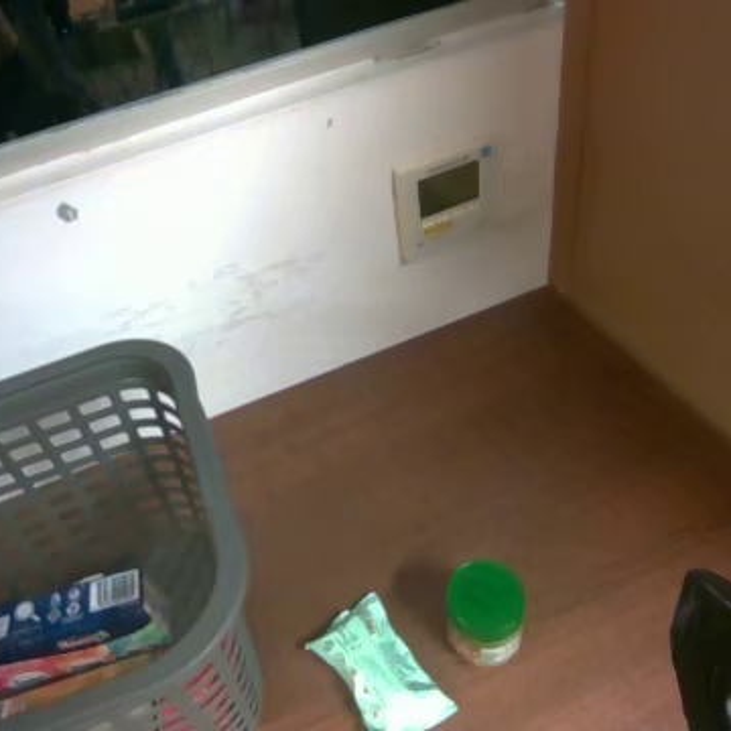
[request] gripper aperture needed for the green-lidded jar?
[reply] 62 millimeters
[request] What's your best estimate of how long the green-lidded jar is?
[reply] 92 millimeters
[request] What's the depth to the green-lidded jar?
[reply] 559 millimeters
